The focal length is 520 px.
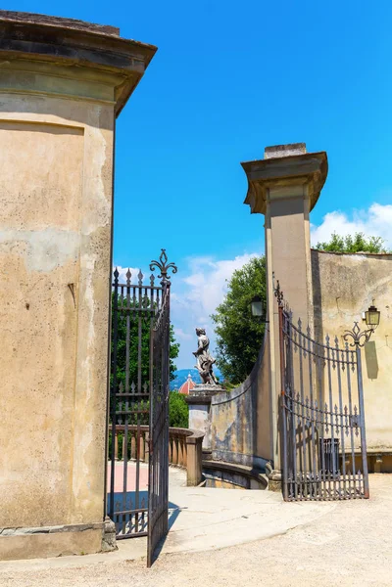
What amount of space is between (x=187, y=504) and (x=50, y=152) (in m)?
5.19

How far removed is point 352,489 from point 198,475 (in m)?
3.30

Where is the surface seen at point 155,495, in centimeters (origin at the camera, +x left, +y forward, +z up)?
(40, 513, -200)

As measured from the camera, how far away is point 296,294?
8.73 m

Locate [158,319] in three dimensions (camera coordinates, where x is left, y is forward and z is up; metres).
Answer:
(0.40, 5.44, -0.27)

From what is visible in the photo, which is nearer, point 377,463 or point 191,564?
point 191,564

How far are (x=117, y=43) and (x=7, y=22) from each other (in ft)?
3.68

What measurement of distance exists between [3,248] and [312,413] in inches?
199

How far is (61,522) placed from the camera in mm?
5059

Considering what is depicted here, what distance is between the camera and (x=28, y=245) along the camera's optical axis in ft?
17.7

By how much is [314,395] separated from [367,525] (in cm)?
263

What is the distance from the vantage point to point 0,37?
534cm

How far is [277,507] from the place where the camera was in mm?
7055

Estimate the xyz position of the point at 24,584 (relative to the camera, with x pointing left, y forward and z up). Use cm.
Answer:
(138, 415, -234)

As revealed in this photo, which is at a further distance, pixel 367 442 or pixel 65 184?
pixel 367 442

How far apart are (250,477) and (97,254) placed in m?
6.48

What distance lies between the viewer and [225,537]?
18.3 ft

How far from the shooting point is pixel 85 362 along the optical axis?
5.33 metres

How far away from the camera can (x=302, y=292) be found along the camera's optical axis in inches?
344

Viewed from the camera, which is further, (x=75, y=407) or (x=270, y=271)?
(x=270, y=271)

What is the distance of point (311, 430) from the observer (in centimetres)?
823

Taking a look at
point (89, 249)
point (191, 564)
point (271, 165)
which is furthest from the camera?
point (271, 165)

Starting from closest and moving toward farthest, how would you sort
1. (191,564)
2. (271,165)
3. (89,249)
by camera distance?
(191,564) → (89,249) → (271,165)
